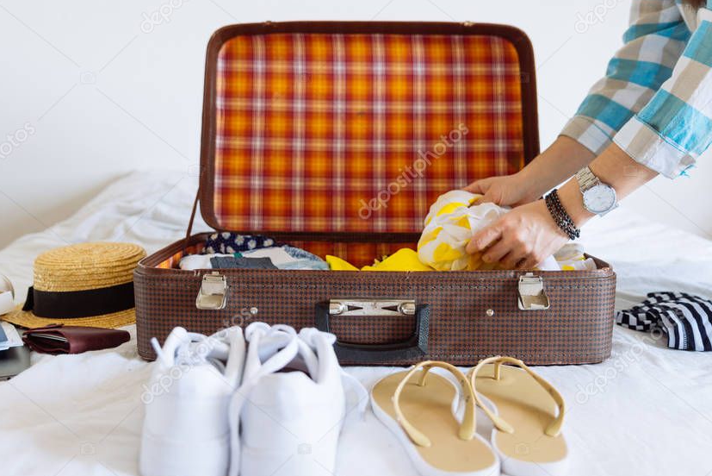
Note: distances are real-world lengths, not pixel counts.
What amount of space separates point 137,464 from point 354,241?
81 centimetres

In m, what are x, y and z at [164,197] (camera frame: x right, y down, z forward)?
(-0.61, -0.13, 2.13)

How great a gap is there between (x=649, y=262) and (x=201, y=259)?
1.09 meters

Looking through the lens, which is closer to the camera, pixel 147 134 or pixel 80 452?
pixel 80 452

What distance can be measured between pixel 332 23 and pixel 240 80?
24 centimetres

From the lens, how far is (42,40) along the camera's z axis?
2.29m

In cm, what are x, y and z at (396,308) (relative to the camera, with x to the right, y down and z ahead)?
(6, 10, 98)

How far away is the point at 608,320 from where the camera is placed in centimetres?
100

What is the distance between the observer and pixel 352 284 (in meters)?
0.98

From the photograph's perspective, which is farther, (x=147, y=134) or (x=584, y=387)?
(x=147, y=134)

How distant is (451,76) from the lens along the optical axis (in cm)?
148

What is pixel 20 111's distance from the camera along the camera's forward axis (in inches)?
91.7

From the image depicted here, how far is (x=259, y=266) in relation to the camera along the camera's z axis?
1249 millimetres

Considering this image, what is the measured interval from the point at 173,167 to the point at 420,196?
1269 mm

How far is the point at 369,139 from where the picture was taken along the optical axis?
148 cm

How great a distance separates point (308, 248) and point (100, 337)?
53cm

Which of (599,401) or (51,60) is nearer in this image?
(599,401)

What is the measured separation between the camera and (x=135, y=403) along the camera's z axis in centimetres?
86

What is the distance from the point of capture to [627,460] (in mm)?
739

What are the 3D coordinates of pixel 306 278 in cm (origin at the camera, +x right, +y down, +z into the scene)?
(-7, 6, 98)

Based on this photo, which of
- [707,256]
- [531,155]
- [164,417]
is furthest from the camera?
[707,256]

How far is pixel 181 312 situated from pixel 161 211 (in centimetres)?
114

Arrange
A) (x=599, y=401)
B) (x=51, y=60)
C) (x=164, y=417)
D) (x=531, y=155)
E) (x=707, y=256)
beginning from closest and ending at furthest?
1. (x=164, y=417)
2. (x=599, y=401)
3. (x=531, y=155)
4. (x=707, y=256)
5. (x=51, y=60)
